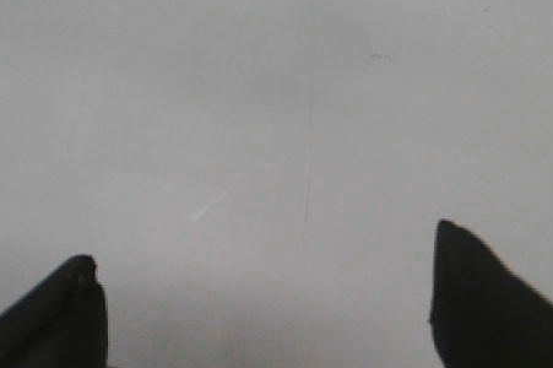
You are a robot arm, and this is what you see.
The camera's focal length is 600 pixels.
Question: Along the approach axis only, how far from the fingertips to the whiteboard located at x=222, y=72 in inches?
Answer: 7.9

Question: How far across, left or right, is the whiteboard from the jaws in inches?
Answer: left by 1.0

